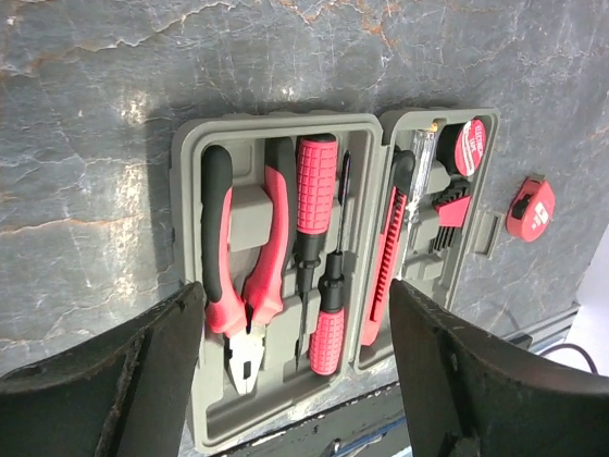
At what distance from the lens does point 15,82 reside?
155 mm

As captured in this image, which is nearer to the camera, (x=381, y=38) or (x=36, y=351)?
(x=36, y=351)

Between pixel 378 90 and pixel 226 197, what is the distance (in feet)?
0.42

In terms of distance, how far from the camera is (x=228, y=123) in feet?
0.61

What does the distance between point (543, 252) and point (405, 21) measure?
0.42 meters

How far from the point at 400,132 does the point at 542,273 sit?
417mm

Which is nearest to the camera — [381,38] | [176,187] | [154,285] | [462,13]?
[176,187]

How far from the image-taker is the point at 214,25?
19.1 cm

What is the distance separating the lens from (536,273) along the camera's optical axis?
567 mm

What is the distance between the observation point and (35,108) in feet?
0.53

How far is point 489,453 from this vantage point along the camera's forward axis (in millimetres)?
71

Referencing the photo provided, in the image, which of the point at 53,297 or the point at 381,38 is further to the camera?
the point at 381,38

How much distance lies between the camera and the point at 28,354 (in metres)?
0.19

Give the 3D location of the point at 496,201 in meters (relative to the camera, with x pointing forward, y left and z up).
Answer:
(0.420, -0.189, 0.026)

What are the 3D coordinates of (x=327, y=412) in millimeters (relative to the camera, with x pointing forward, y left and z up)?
(372, -21, -163)

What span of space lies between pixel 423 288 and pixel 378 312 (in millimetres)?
71

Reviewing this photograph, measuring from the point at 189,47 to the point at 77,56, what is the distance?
0.152 feet

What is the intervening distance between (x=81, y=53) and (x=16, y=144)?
43mm

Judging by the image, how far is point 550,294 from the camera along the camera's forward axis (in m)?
0.64

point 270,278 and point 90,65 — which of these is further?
point 270,278

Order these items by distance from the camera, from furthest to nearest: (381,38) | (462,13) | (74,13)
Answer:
(462,13), (381,38), (74,13)

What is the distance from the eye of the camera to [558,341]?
0.77 m

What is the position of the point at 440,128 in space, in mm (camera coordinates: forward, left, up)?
(299, -95, 69)
